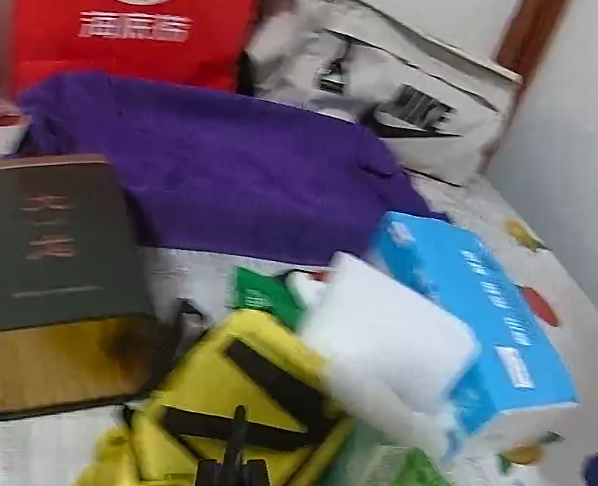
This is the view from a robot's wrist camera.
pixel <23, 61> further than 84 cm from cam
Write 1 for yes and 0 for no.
0

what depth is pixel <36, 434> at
16.1 cm.

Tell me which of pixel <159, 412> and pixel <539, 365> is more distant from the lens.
I think pixel <539, 365>.

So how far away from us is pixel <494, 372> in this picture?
It's roughly 21.7 cm from the lens.

